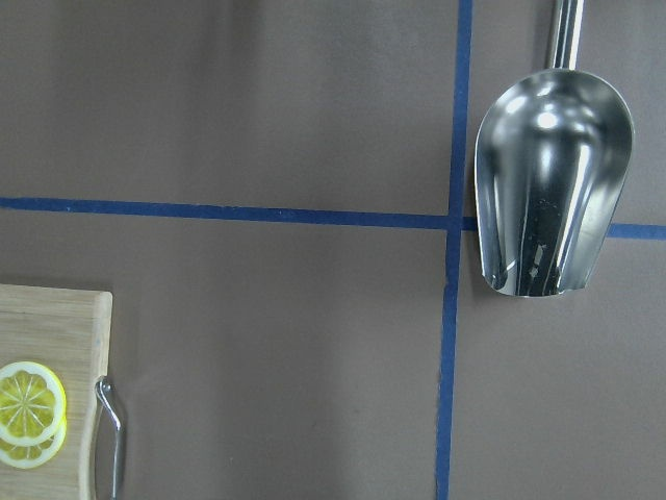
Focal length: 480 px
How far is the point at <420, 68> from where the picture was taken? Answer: 35.0 centimetres
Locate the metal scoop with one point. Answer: <551, 182>
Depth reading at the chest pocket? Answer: I can't see the chest pocket here.
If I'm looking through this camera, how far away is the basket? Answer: No basket in view, so I can't say.
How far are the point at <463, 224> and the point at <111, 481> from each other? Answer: 32.0 centimetres
